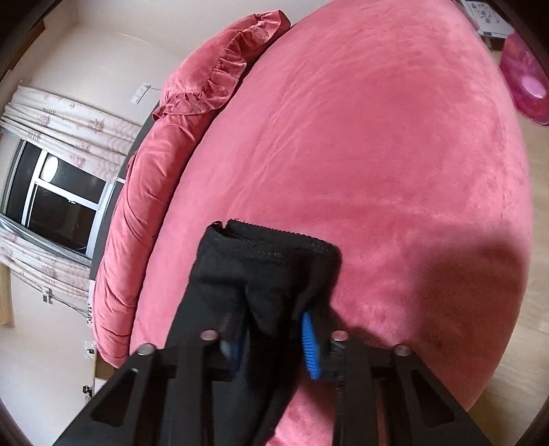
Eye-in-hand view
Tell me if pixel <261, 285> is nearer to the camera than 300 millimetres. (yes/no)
yes
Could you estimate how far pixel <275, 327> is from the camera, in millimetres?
107 millimetres
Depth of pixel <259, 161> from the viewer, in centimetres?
22.8 centimetres
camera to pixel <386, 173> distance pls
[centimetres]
10.7 centimetres
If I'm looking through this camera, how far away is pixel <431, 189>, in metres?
0.083 metres
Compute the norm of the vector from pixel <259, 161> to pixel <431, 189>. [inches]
7.3 inches
